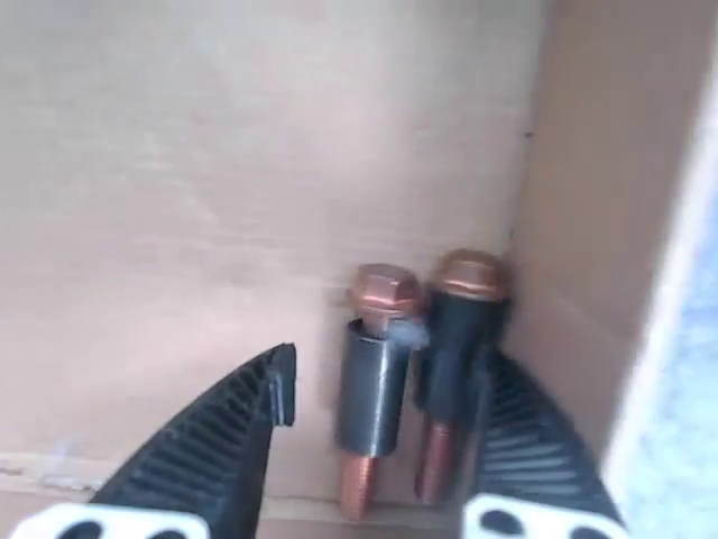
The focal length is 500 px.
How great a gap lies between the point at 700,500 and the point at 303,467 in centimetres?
12.7

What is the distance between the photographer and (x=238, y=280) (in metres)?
0.151

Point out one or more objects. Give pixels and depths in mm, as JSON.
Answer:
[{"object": "cardboard box", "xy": [203, 147], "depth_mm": 142}, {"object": "black sleeve", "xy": [373, 387], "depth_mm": 142}]

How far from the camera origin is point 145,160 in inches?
5.66

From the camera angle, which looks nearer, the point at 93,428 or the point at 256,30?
the point at 256,30

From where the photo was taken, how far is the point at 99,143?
0.143m

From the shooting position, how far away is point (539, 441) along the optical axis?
9.3 centimetres

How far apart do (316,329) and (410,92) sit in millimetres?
73

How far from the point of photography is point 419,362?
149 mm

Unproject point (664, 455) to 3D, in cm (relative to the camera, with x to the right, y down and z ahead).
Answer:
(9.2, 5.8, 15.8)

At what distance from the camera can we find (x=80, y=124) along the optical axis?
0.141 metres

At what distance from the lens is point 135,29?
134 mm

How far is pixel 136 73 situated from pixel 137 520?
0.113m

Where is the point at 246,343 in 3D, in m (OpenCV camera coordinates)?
(-0.037, 0.023, 0.155)

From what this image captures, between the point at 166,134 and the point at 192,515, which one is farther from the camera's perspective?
the point at 166,134

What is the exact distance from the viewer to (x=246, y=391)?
0.107m

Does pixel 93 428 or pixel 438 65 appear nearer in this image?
pixel 438 65

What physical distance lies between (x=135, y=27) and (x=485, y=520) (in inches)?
5.54
